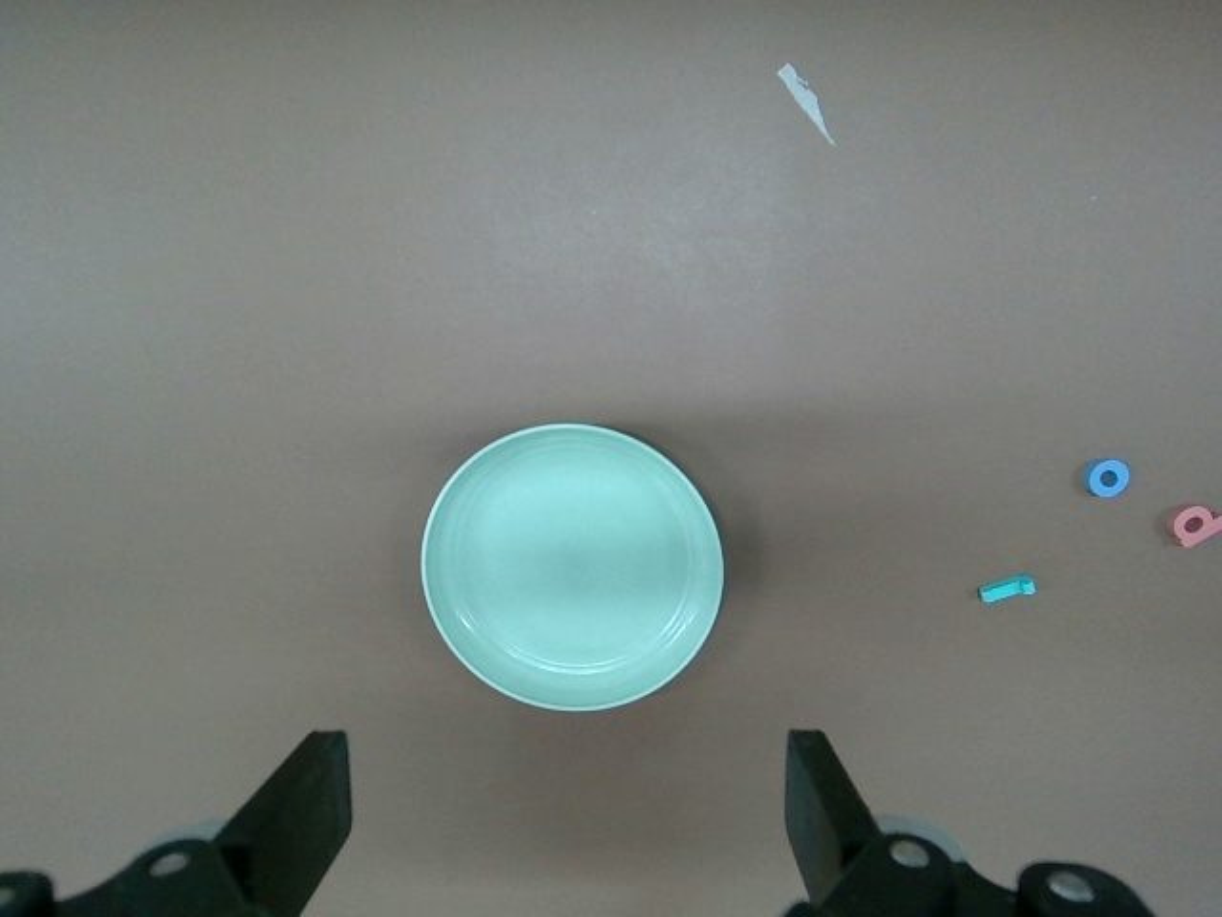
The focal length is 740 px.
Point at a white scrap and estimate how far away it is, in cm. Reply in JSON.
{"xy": [799, 86], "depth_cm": 44.1}
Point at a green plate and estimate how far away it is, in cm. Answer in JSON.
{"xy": [569, 554], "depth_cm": 50.5}
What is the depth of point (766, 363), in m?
0.48
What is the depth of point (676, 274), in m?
0.47
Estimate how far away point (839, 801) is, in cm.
12.0
